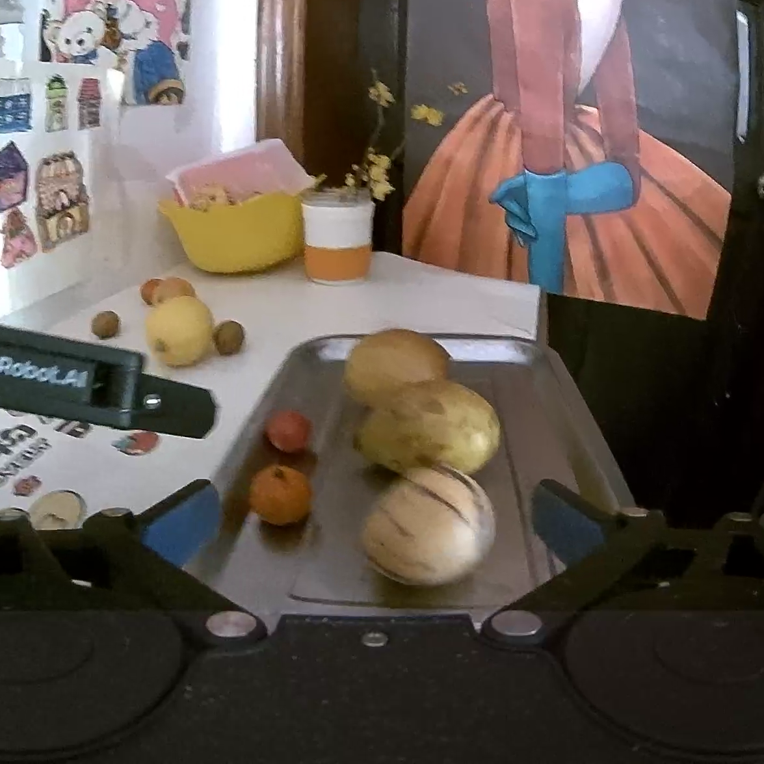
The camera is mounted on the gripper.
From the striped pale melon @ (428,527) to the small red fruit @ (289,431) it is 12 centimeters.
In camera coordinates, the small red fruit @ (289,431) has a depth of 27 centimeters.
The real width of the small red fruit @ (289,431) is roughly 3 centimeters.
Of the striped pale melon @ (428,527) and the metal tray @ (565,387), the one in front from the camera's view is the striped pale melon.
